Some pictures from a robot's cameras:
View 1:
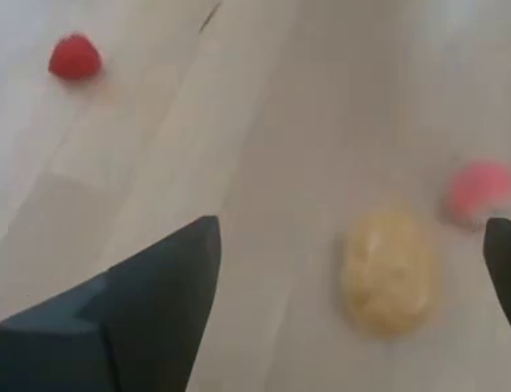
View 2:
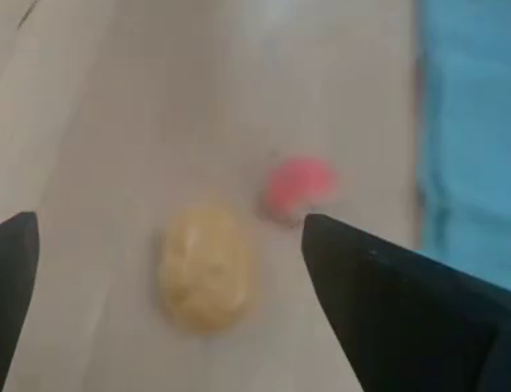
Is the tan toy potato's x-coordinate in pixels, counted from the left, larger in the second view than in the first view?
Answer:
No.
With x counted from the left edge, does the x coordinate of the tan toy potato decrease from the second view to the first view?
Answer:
No.
